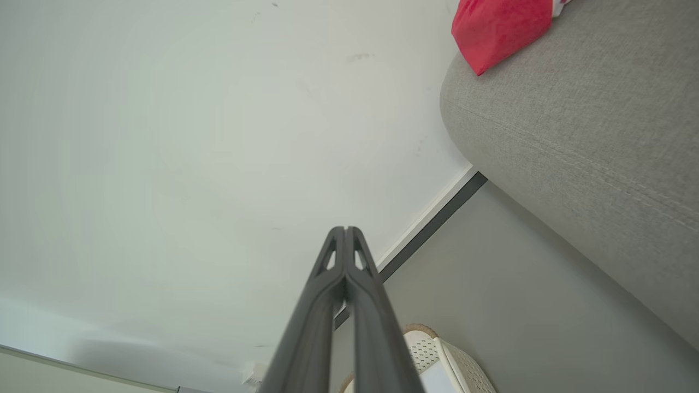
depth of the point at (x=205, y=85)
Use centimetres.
~48.3 centimetres.
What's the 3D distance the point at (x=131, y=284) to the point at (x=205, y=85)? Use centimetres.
~59.0 centimetres.
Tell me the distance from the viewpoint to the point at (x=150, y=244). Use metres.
~0.653 metres.
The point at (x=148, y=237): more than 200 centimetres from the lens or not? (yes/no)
No.
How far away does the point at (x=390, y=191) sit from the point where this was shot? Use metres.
~0.654 metres.
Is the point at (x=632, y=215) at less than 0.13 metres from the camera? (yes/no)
No.
